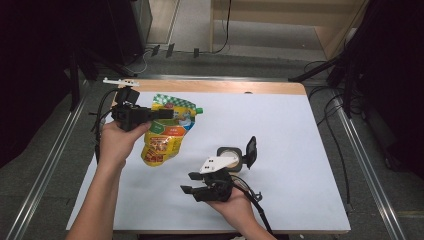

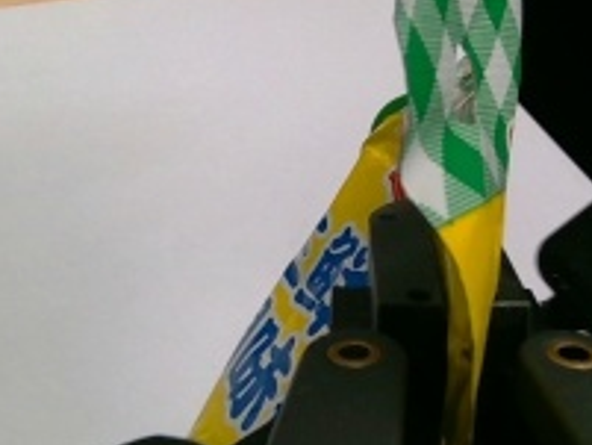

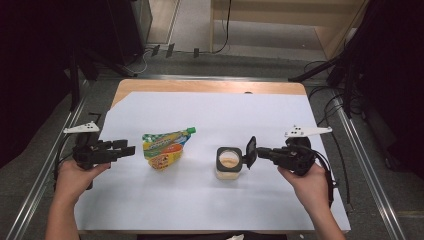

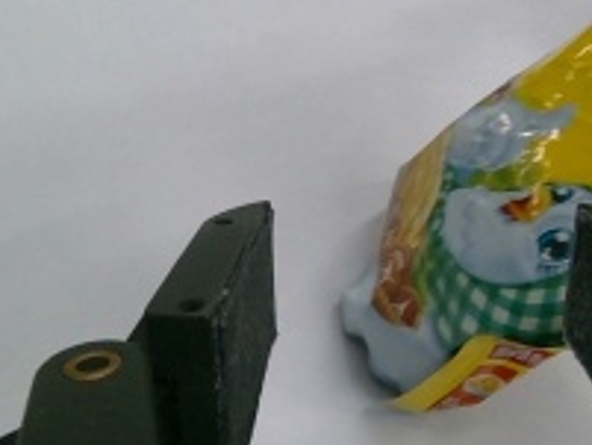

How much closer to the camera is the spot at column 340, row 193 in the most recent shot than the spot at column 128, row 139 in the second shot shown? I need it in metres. 0.117
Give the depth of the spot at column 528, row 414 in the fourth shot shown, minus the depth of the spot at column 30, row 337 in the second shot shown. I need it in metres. -0.061
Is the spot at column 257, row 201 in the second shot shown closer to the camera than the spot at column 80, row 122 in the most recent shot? No
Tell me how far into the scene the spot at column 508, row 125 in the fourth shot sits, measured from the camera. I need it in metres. 0.158
